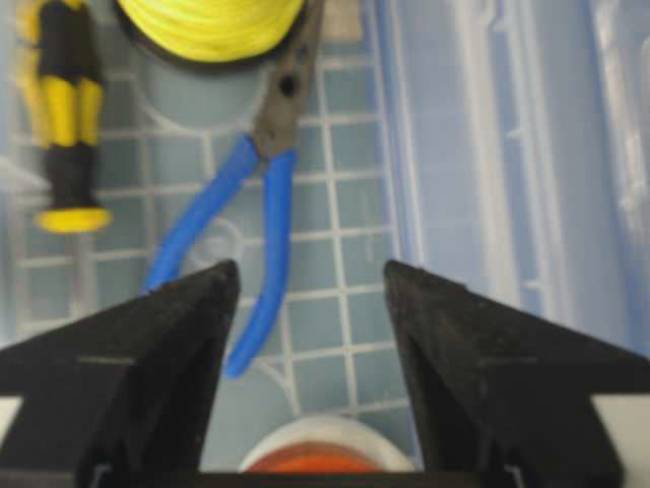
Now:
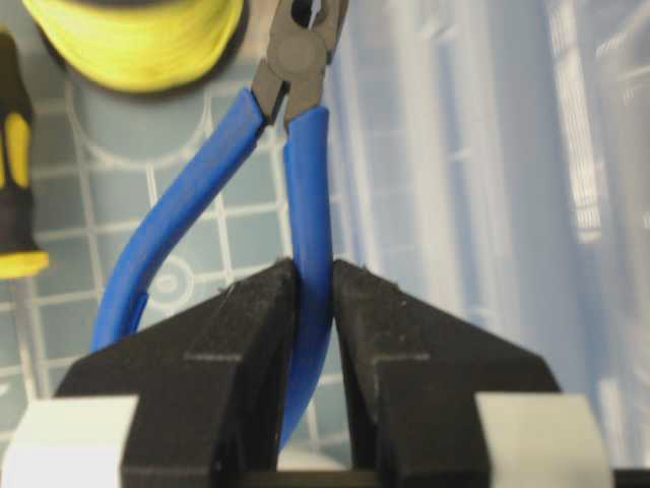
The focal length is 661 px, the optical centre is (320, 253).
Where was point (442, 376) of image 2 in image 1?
on the gripper
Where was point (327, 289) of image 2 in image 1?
moved
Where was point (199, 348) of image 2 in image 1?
on the gripper
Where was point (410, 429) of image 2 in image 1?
on the gripper
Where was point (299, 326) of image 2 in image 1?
moved
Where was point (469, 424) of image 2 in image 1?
on the gripper
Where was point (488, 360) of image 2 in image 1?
on the gripper
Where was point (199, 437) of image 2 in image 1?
on the gripper
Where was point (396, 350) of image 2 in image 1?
on the gripper
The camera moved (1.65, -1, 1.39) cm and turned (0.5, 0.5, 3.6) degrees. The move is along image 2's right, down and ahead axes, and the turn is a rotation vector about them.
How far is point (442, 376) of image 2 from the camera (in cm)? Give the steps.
Same point in image 1: it moves with the camera, so can't triangulate
Estimated depth: about 8.4 cm
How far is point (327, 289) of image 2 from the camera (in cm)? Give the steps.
Same point in image 1: it moved, so can't triangulate
Estimated depth: about 14.0 cm
